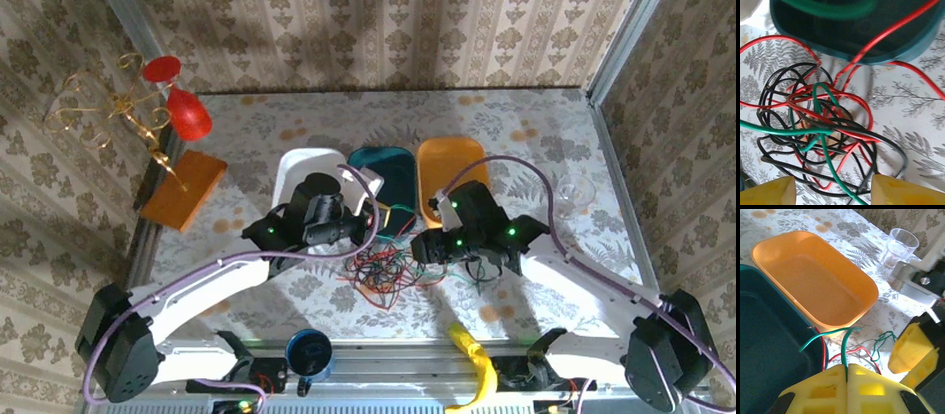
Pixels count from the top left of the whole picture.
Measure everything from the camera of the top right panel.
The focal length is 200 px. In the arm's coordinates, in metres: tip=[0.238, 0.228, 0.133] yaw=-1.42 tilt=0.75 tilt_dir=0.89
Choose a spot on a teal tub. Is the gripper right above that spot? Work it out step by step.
Teal tub: pixel (897, 35)
Spot straight below the gripper: (897, 153)
Offset right in the picture ≈ 0.006 m
Offset up in the picture ≈ 0.113 m
Picture right, in the arm's axes = (cos(yaw), sin(yaw)) = (cos(-1.42), sin(-1.42)) = (0.150, -0.989)
Picture up, in the arm's axes = (-sin(yaw), cos(yaw)) = (0.989, 0.150)
Move = offset right · picture right + offset up · picture up = 0.006 · (0.150, -0.989) + 0.113 · (0.989, 0.150) = (0.113, 0.011) m
New position = tip + move = (0.238, 0.228) + (0.113, 0.011) = (0.351, 0.239) m
Length of the move = √(0.113² + 0.011²) = 0.114 m
Lined up (within 0.02 m)? 0.114 ≥ 0.02, so no
